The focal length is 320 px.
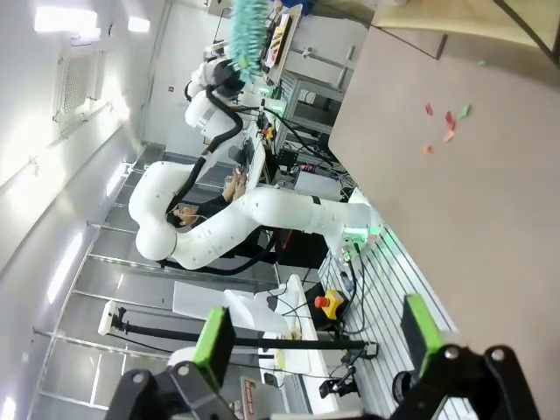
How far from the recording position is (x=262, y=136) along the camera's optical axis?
2382mm

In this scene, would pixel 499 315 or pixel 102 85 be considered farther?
pixel 102 85

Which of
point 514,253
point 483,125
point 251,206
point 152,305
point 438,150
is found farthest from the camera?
point 152,305

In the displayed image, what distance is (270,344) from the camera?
0.640 meters

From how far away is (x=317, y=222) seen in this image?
2.954 feet

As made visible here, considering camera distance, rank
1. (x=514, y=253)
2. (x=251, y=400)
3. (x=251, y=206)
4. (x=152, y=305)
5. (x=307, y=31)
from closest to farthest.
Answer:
(x=514, y=253), (x=251, y=206), (x=251, y=400), (x=307, y=31), (x=152, y=305)

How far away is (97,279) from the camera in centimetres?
321.3

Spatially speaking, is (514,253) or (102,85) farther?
(102,85)

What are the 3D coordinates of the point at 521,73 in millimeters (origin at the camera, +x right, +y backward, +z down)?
(376, -335, -219)

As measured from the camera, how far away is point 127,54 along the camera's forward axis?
12.068 ft

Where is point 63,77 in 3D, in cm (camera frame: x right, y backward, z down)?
(-182.9, -216.0, -122.8)

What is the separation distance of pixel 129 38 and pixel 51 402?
4344mm

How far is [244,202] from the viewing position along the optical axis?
0.888 meters

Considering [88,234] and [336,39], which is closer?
[336,39]

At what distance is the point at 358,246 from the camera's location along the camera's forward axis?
925 millimetres

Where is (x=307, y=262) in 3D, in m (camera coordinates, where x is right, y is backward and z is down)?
(0.262, -2.384, 0.340)

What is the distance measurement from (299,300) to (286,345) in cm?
46.4

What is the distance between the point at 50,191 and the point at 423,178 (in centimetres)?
304.1

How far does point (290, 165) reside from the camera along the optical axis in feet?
8.071

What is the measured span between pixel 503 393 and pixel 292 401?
45.27 inches

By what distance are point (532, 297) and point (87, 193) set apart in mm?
4145

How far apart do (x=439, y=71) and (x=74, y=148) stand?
11.123 ft

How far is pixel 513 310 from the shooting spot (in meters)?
0.331
